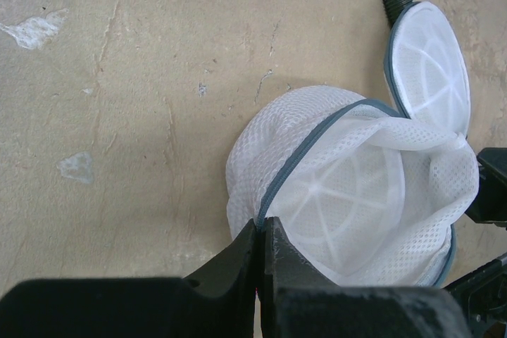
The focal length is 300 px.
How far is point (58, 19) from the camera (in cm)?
15.4
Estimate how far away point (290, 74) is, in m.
0.24
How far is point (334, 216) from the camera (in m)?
0.22
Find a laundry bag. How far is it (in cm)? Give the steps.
Location: (350, 167)
Endpoints: (226, 172), (477, 172)
Apparent span = 477 - 226 = 251 px
Real span ≈ 16.9 cm
Distance = focal length * real span / apparent span = 300 * 16.9 / 251 = 20.2 cm
